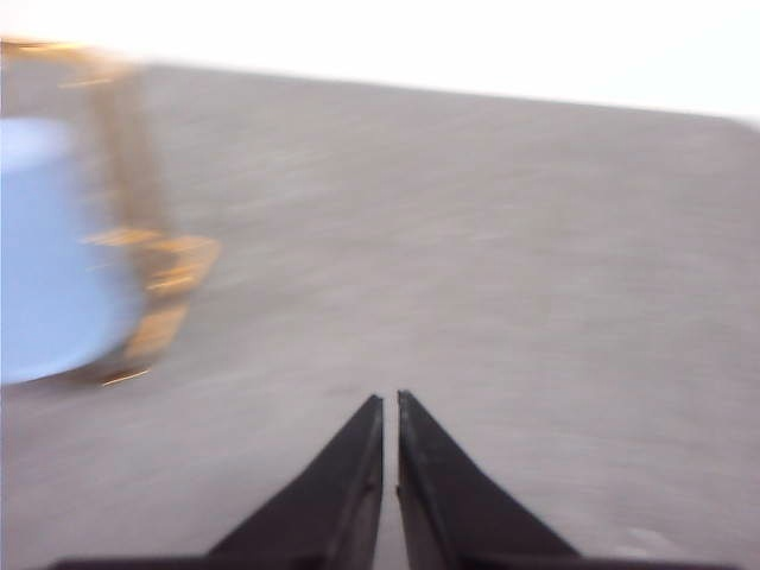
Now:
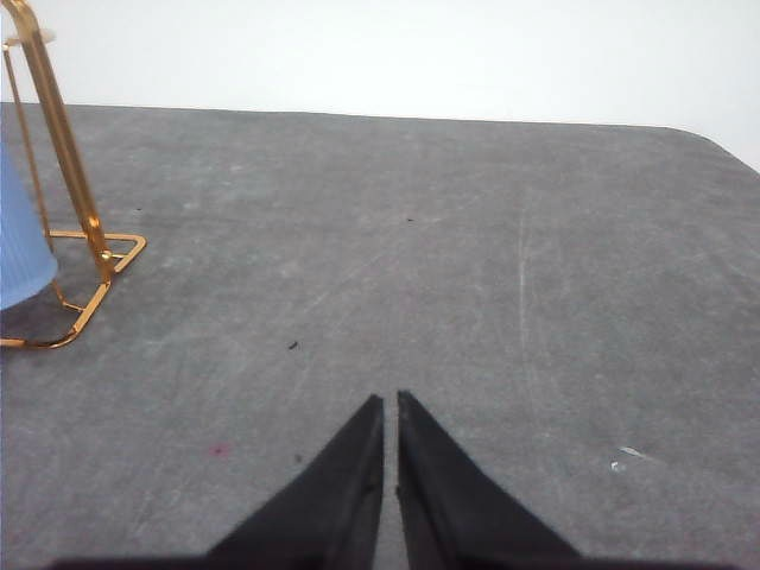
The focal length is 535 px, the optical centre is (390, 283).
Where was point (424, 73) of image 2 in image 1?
[495, 50]
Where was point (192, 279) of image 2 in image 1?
[258, 299]
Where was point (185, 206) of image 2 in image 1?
[252, 204]
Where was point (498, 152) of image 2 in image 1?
[564, 148]
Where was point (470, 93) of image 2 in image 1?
[542, 74]
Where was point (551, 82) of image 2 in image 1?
[631, 68]
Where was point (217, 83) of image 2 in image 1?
[280, 49]
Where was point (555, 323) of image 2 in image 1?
[602, 379]
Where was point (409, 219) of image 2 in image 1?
[466, 235]
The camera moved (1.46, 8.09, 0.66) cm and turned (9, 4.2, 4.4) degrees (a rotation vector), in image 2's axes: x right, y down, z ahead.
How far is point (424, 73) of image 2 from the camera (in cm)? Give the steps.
In image 1: (495, 50)
Lens distortion: small
Without the rotation = (495, 50) rotated by (-9, -4.2, -4.4) degrees = (436, 141)
Shift in y = 141 - 73 = 68 px
Pixels from centre = 141 - 283 = -142 px
Depth = (focal length × move down - pixels from centre × move ahead) / shift = (535 × 8.09 - (-142) × 0.66) / 68 = (4328.15 - (-93.72)) / 68 = 4421.87 / 68 = 65.0 cm
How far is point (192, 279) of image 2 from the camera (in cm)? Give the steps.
In image 1: (258, 299)
Lens distortion: small
Without the rotation = (258, 299) rotated by (-9, -4.2, -4.4) degrees = (218, 398)
Shift in y = 398 - 279 = 119 px
Pixels from centre = 398 - 283 = 115 px
Depth = (focal length × move down - pixels from centre × move ahead) / shift = (535 × 8.09 - 115 × 0.66) / 119 = (4328.15 - 75.9) / 119 = 4252.25 / 119 = 35.7 cm
